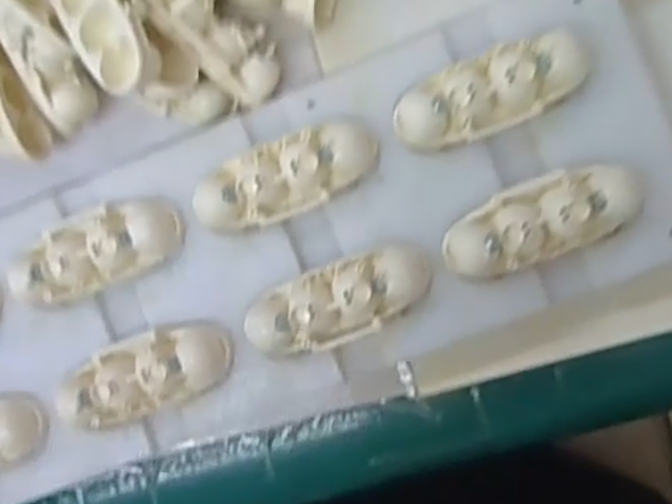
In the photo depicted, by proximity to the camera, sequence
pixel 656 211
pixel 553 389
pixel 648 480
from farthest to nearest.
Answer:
pixel 648 480 > pixel 553 389 > pixel 656 211

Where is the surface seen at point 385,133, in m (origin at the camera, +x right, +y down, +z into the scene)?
(0.017, -0.040, 0.283)

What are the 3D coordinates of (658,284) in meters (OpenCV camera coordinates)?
(0.113, 0.011, 0.296)

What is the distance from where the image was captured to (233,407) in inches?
12.01

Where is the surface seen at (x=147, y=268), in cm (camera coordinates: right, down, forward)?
(-6.5, 0.5, 29.9)

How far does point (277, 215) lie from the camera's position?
284 mm

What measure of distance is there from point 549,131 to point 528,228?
35 millimetres

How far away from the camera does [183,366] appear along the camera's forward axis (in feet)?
0.94

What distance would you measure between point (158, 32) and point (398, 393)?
0.15m

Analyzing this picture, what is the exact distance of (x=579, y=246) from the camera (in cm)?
27.7

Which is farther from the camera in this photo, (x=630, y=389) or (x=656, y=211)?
(x=630, y=389)

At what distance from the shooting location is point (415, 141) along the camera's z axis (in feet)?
0.90

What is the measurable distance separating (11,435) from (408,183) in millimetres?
167

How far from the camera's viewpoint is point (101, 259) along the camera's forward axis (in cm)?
28.9

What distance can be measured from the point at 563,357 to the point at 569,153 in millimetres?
74

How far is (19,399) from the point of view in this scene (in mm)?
307

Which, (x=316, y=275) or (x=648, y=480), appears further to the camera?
(x=648, y=480)

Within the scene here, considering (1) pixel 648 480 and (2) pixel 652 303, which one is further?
(1) pixel 648 480

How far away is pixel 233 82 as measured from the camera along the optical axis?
11.31 inches

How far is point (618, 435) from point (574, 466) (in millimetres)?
32

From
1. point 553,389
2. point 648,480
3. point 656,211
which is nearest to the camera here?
point 656,211

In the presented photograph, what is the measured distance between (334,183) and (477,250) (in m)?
0.05

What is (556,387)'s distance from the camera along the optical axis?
0.31 metres
